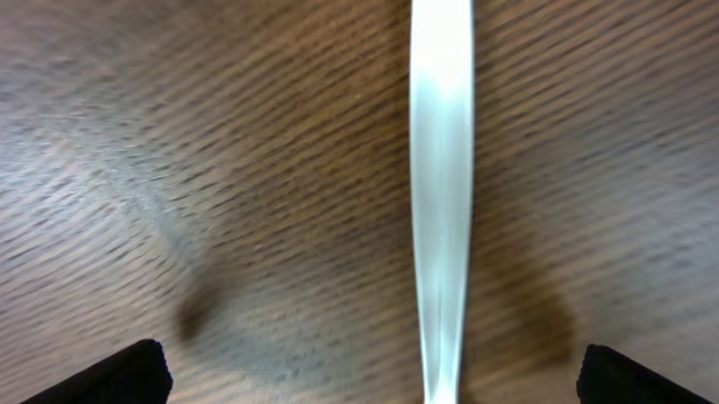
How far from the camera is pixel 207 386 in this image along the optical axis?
0.353 feet

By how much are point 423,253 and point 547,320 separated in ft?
0.112

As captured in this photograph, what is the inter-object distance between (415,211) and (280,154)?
3.0cm

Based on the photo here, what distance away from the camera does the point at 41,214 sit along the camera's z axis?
0.094 m

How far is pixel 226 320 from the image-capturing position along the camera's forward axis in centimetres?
10.1

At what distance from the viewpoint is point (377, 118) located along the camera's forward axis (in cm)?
8.3

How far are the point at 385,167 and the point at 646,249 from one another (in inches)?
2.35

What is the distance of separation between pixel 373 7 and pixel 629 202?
6.5 cm

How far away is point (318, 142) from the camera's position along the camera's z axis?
0.085m

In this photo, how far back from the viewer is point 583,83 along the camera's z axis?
7.9 centimetres

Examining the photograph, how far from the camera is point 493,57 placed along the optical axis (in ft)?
0.257

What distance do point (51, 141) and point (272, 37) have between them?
0.051 m

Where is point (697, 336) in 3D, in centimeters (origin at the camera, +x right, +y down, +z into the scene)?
(7.9, 3.2, 9.6)

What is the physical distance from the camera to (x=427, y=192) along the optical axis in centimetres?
8.7

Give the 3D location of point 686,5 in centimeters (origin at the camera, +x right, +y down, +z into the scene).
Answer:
(5.8, -3.5, 7.4)

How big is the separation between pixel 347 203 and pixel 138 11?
0.053 meters

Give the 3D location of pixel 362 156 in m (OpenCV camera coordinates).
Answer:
(0.001, -0.009, 0.086)

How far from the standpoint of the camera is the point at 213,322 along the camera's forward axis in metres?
0.101
